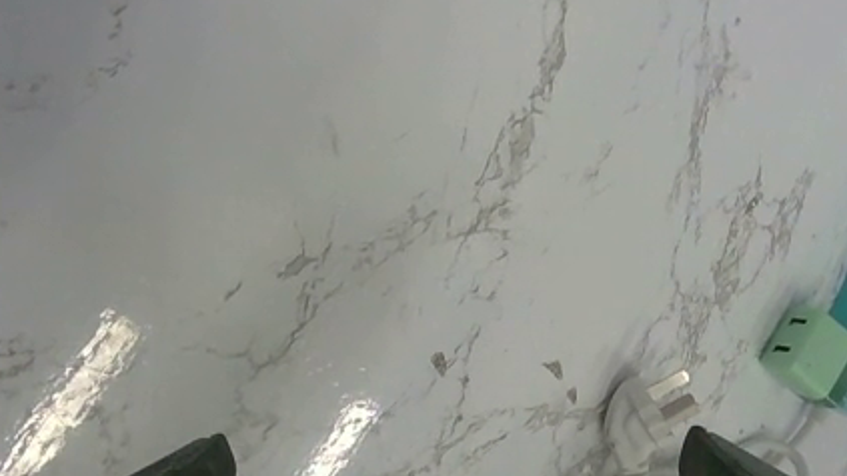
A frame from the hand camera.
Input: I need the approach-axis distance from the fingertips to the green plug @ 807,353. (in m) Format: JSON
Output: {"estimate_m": 0.187}
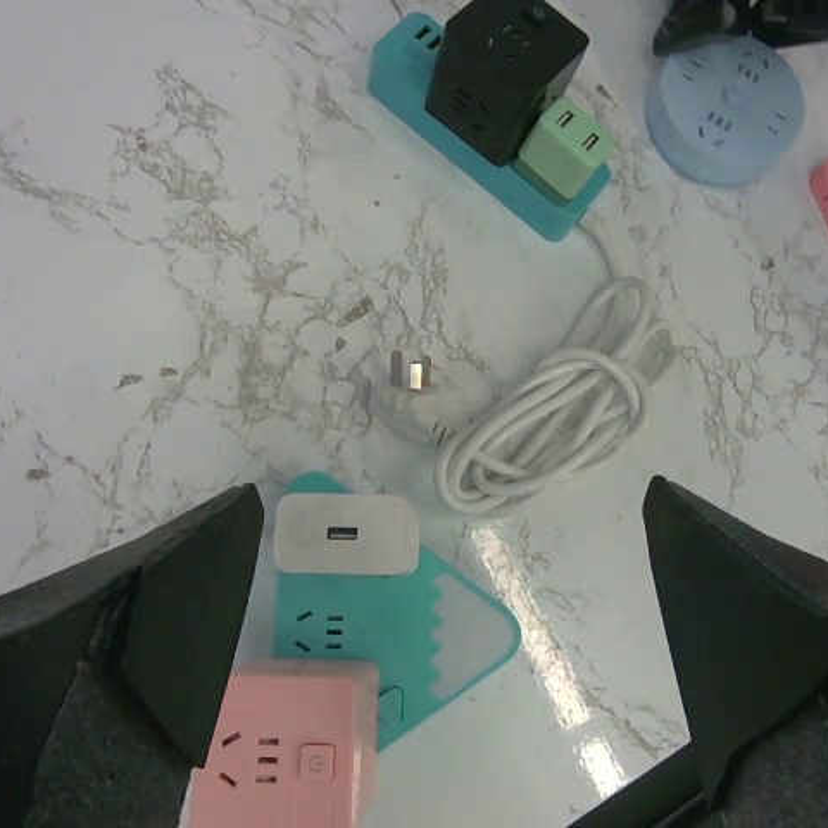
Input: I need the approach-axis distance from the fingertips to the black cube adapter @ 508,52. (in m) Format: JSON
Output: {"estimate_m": 0.277}
